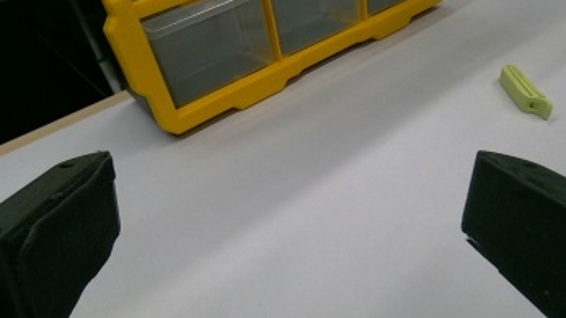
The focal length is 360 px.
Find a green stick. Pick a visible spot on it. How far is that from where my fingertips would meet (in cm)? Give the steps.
Where the fingertips would meet: at (297, 169), depth ~ 11.2 cm
Green stick: at (526, 92), depth ~ 25.0 cm
Ahead = object depth - fingertip depth = 25.0 - 11.2 = 13.8 cm
Right of the fingertips ~ 17.5 cm
Down from the fingertips ~ -5.3 cm
Total distance = sqrt(ahead**2 + right**2 + down**2) = sqrt(13.8**2 + 17.5**2 + (-5.3)**2) = 22.9 cm
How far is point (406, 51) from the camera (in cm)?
37.3
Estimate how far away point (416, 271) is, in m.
0.173
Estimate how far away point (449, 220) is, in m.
0.192
